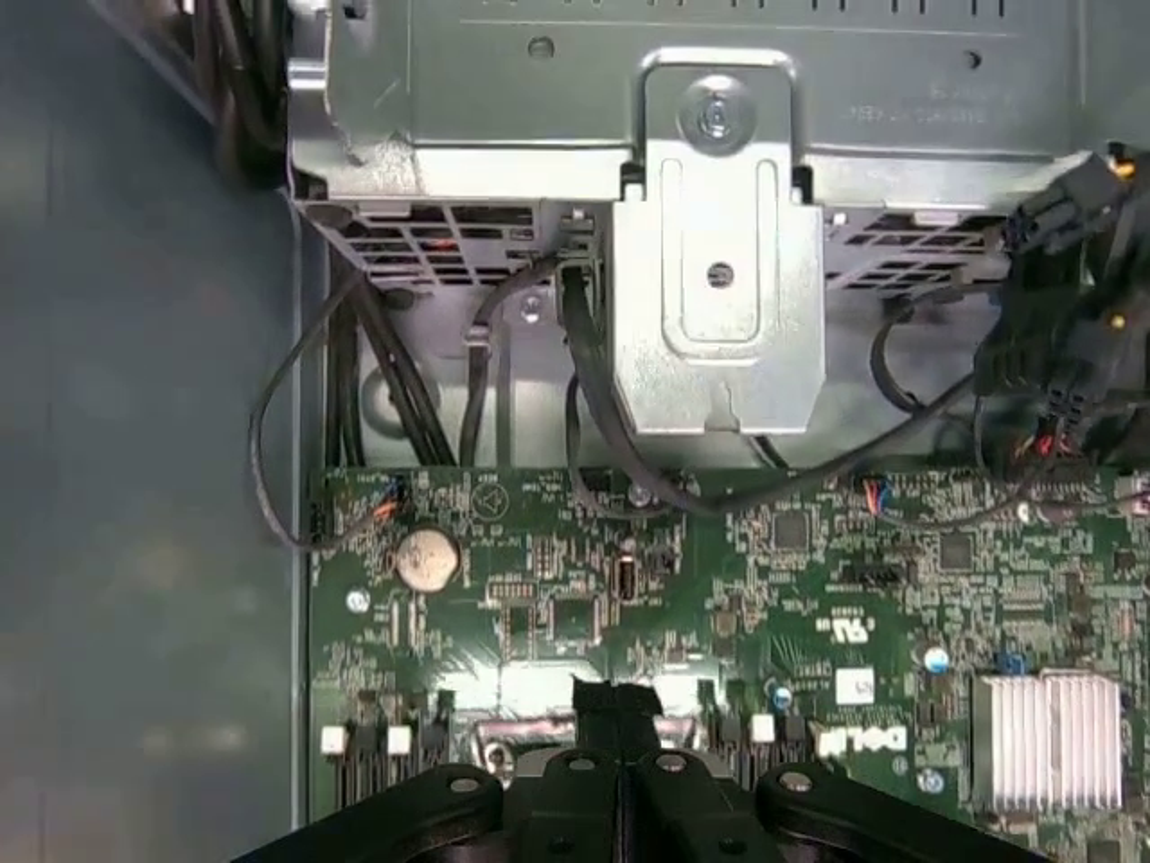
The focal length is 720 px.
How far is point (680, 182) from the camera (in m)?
0.164
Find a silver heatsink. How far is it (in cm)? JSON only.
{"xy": [1048, 729], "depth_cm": 24.0}
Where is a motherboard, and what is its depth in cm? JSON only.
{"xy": [964, 666], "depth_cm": 24.9}
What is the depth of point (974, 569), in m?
0.249
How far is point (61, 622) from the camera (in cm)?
12.2
